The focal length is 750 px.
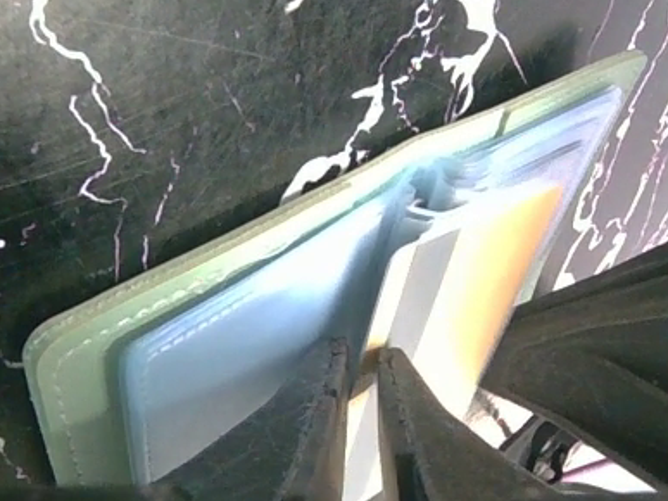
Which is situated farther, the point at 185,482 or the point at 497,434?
the point at 497,434

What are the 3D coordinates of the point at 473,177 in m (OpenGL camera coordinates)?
(0.028, 0.014, -0.147)

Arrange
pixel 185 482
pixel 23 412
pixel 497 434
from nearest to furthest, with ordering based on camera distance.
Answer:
1. pixel 185 482
2. pixel 23 412
3. pixel 497 434

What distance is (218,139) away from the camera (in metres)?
0.10

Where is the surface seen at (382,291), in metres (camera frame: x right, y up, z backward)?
(0.010, -0.008, -0.145)

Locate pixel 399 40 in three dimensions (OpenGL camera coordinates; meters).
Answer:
(0.011, 0.035, -0.124)

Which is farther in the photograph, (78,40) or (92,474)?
(92,474)

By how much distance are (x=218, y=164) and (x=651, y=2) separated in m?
0.15

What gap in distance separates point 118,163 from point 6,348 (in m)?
0.03

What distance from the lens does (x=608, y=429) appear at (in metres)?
0.18

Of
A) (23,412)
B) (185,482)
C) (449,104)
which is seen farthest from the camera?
(449,104)

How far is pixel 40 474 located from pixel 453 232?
0.09 metres

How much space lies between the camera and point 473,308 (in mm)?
178

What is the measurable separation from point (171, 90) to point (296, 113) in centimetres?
2.4

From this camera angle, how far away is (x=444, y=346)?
0.18m

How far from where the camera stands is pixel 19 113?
0.08 m

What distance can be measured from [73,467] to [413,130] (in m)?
0.08

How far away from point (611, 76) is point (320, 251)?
91 millimetres

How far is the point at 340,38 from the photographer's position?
113 millimetres

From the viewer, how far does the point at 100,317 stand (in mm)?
101

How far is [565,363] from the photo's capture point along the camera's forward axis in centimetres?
18.4

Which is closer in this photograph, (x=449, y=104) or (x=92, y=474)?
(x=92, y=474)

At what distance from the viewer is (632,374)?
17.4cm
